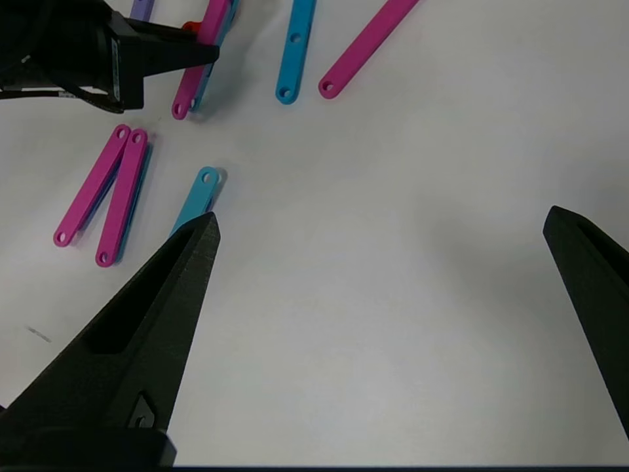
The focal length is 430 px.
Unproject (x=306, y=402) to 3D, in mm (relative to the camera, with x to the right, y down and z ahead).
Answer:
(-5, 121, 309)

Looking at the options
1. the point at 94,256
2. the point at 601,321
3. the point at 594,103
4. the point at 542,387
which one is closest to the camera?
the point at 601,321

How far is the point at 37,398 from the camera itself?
0.075m

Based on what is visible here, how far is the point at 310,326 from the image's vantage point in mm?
320

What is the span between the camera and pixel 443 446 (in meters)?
0.270

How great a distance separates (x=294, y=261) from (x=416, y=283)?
9.6 centimetres

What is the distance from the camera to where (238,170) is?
373 millimetres

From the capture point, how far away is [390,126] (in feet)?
1.083

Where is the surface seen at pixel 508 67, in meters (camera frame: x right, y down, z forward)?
(0.144, -0.125, 0.306)

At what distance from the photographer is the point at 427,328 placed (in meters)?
0.289

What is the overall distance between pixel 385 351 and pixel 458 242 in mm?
92

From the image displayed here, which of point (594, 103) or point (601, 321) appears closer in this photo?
point (601, 321)

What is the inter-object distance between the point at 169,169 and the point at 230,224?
87 millimetres

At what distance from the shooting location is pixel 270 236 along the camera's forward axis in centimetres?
34.8

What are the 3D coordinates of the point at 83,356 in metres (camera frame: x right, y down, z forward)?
(-0.044, 0.023, 0.084)

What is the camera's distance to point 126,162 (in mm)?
402

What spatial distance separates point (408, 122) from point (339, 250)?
0.112 meters

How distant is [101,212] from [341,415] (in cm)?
29.1

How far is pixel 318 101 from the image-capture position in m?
0.358

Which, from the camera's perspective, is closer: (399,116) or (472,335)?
(472,335)

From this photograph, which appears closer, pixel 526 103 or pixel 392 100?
pixel 526 103

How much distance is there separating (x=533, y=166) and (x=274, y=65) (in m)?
0.233

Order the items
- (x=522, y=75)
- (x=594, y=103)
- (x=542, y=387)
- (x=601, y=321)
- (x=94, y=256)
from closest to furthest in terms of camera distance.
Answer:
(x=601, y=321), (x=542, y=387), (x=594, y=103), (x=522, y=75), (x=94, y=256)
